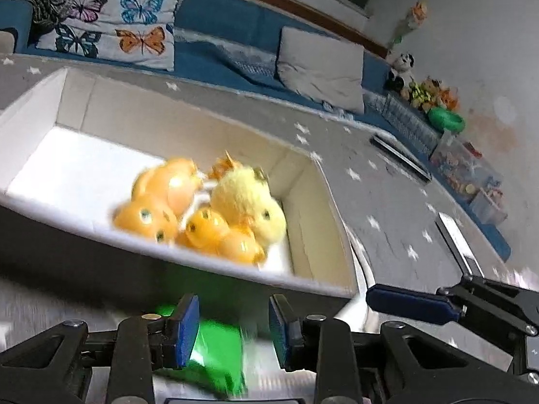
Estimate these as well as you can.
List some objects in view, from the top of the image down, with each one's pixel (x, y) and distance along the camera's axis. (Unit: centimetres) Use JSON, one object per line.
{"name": "beige pillow", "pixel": [319, 67], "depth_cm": 193.9}
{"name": "panda plush toy", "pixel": [399, 76], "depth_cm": 228.5}
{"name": "clear plastic container", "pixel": [466, 171], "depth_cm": 174.8}
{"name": "yellow chick toy", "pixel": [176, 182], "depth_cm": 27.5}
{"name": "clear plastic container", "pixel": [487, 211], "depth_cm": 163.5}
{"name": "yellow chick toy", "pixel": [147, 216], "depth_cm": 24.1}
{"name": "yellow chick toy", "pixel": [204, 230], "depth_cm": 27.7}
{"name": "yellow chick toy", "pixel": [239, 245], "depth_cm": 27.1}
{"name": "green block", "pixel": [215, 365], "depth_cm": 20.5}

